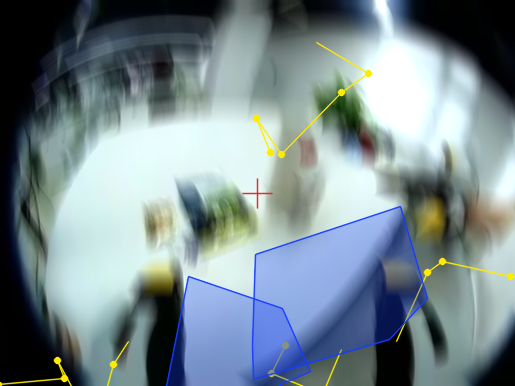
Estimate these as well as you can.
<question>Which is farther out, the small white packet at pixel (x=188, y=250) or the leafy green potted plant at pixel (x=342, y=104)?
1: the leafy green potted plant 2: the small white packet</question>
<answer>1: the leafy green potted plant</answer>
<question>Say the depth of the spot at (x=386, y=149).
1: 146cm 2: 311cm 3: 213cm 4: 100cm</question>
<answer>4: 100cm</answer>
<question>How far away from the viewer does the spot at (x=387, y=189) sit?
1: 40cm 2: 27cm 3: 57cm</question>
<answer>3: 57cm</answer>
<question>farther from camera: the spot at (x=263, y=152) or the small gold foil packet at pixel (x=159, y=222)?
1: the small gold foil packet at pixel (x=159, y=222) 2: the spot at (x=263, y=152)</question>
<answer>2: the spot at (x=263, y=152)</answer>
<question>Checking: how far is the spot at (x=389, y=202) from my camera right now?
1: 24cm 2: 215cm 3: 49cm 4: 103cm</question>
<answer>3: 49cm</answer>
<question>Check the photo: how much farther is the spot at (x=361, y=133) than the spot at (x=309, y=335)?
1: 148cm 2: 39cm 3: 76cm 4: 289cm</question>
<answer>3: 76cm</answer>
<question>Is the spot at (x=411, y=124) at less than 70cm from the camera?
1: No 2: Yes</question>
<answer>1: No</answer>
